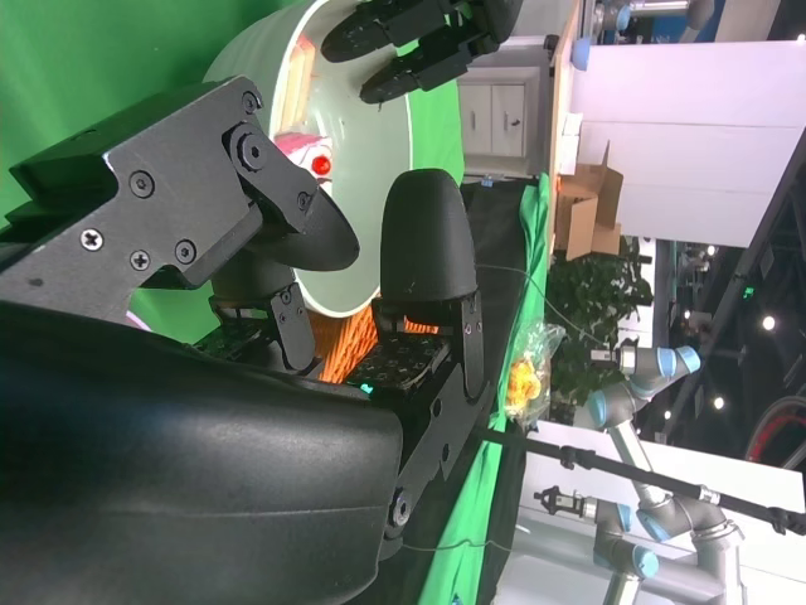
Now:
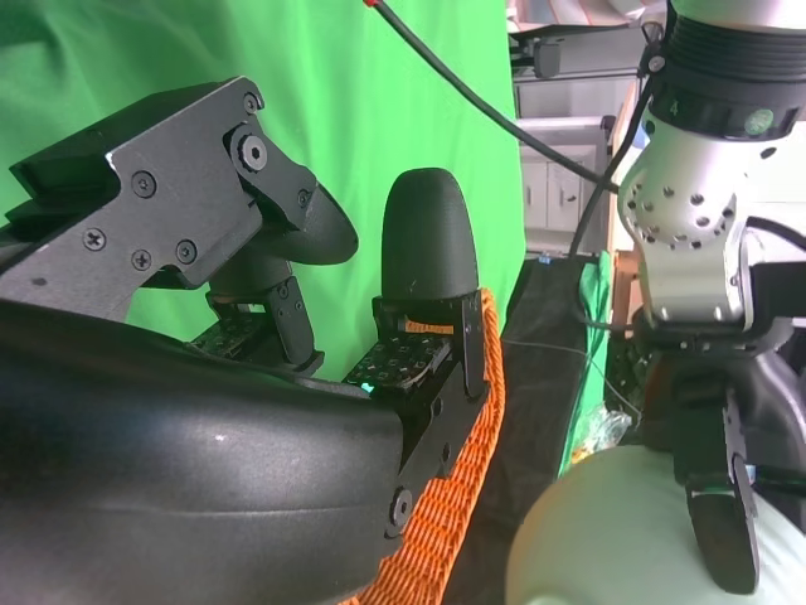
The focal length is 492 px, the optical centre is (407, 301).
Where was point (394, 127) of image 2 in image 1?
hidden
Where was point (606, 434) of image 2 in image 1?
[543, 346]
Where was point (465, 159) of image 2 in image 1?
hidden
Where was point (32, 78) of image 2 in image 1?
out of view
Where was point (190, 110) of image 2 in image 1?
on the gripper
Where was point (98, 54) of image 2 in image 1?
out of view
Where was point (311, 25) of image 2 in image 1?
out of view
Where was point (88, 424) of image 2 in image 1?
on the gripper
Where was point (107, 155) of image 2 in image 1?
on the gripper
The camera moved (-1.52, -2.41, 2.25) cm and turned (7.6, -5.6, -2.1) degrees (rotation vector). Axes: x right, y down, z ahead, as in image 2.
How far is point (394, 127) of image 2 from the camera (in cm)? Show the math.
Same point in image 1: hidden, so can't triangulate
Estimated depth ≈ 41.7 cm
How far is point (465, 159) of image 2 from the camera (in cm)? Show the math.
Same point in image 1: hidden, so can't triangulate
Estimated depth ≈ 57.2 cm
